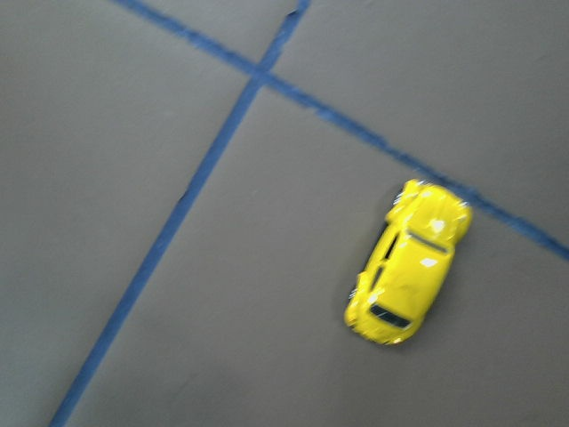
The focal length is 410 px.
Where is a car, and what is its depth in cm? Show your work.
Location: (402, 277)
Opposite edges: (372, 340), (443, 187)
Span in pixels = √((443 - 372)² + (340 - 187)²) = 169 px
Physical span ≈ 11.9 cm
Depth = focal length · physical span / span in pixels = 410 · 11.9 / 169 = 28.9 cm
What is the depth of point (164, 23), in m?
0.316
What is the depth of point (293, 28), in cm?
31.4
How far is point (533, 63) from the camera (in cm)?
30.8
